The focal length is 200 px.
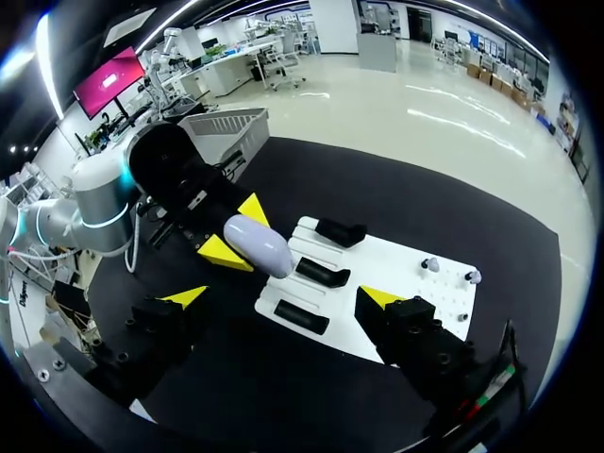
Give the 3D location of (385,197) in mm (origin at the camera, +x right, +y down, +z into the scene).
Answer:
(154, -37, 299)

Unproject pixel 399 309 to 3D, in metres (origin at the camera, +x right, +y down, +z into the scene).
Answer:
(0.051, 0.041, 0.076)

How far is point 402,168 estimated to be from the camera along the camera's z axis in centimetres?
32.4

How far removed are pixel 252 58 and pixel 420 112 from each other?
3.308 meters

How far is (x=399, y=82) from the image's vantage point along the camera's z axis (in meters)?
2.254

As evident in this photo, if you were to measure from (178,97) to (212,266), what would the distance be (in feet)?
9.596

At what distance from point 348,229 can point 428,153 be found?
1.671 m

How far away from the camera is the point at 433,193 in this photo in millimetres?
280

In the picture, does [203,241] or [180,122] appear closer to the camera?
[203,241]

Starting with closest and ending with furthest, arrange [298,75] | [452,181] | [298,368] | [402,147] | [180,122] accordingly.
[298,368]
[452,181]
[180,122]
[402,147]
[298,75]

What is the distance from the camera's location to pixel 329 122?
1.844 meters

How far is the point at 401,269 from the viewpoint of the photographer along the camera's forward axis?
229 millimetres

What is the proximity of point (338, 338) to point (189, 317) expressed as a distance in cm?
18.9

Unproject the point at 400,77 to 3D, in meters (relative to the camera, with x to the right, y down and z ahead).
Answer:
(1.890, -2.456, 2.385)

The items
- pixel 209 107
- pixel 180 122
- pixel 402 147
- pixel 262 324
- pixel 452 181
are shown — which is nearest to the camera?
pixel 262 324

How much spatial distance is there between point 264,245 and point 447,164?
1807 mm

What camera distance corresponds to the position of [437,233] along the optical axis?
243 millimetres

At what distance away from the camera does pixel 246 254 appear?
0.121 metres

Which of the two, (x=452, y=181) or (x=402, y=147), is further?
(x=402, y=147)

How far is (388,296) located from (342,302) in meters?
0.146

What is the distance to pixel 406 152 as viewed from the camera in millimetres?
1405

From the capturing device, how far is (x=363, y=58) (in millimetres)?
2611
